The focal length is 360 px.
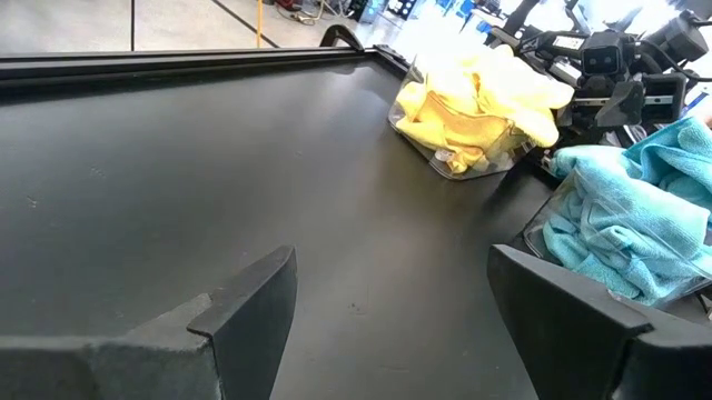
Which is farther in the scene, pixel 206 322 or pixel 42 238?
pixel 42 238

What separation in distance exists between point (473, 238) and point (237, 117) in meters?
0.293

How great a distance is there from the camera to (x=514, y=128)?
18.23 inches

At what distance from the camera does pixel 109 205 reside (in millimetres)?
234

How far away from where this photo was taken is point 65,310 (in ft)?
0.589

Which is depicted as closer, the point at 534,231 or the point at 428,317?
the point at 428,317

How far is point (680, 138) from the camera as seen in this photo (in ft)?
1.225

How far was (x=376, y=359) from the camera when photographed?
0.241 m

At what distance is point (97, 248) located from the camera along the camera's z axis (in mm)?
210

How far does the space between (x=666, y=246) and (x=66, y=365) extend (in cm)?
46.8

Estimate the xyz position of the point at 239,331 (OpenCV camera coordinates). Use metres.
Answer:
(-0.023, 0.025, 0.069)

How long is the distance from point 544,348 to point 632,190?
38.2cm

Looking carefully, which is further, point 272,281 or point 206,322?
point 272,281

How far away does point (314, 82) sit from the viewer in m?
0.534

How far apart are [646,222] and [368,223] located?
284mm

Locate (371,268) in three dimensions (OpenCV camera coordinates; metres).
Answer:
(0.010, 0.054, 0.302)

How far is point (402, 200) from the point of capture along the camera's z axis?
0.404m

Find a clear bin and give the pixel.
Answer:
(462, 167)
